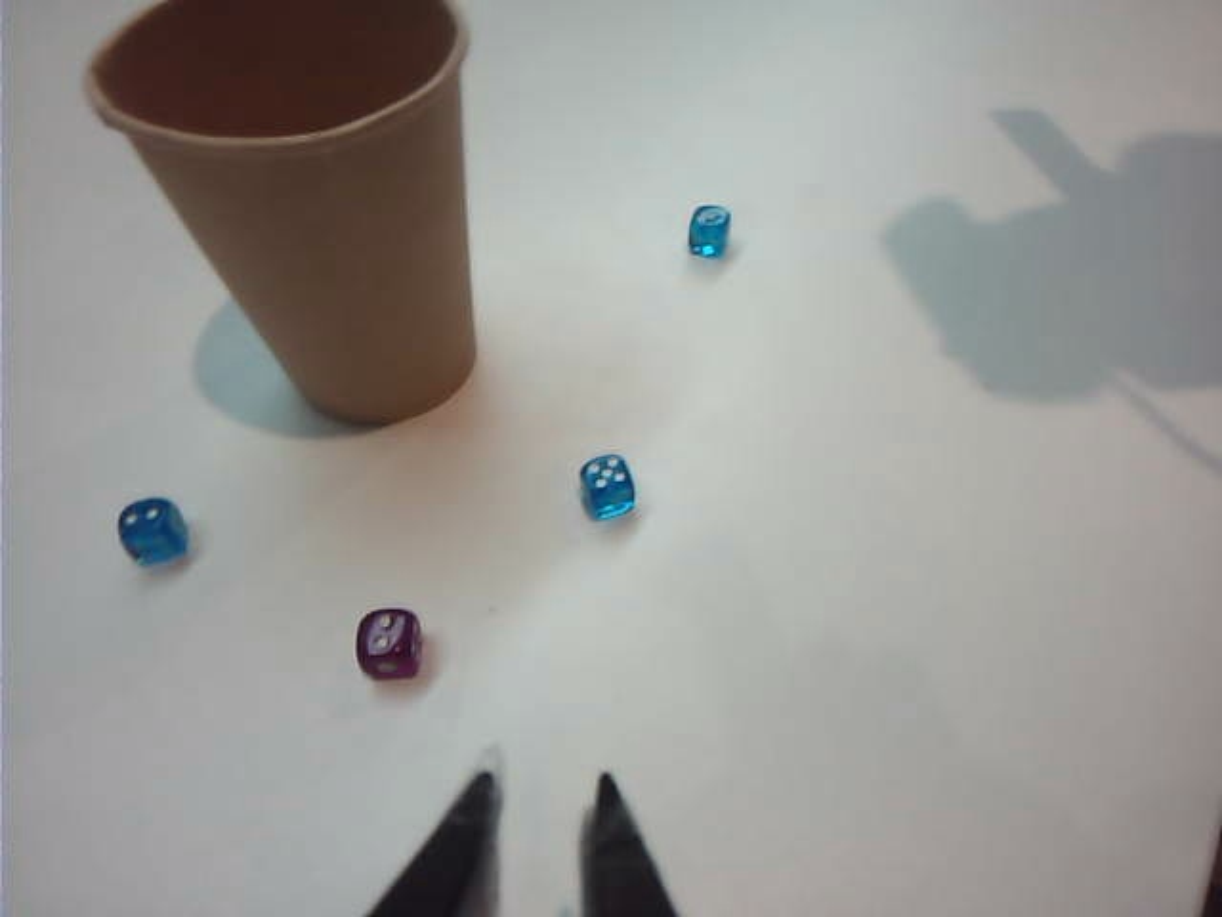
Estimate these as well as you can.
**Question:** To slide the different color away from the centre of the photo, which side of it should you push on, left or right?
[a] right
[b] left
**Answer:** [a] right

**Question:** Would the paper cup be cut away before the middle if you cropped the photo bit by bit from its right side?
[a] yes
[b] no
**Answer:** [b] no

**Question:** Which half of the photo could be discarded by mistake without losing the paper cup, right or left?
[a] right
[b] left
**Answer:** [a] right

